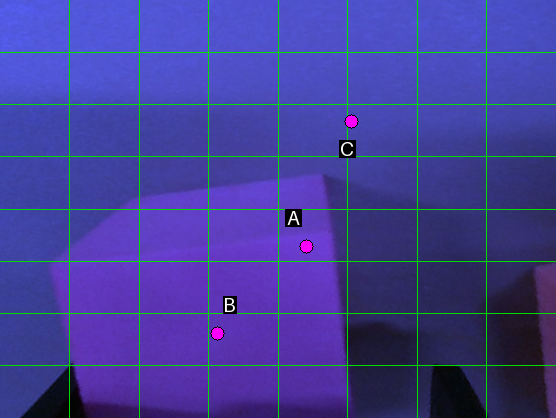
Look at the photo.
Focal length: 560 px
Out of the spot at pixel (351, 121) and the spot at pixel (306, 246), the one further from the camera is the spot at pixel (351, 121).
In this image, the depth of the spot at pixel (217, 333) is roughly 11.7 centimeters.
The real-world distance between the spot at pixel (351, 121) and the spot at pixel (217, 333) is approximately 7.7 centimeters.
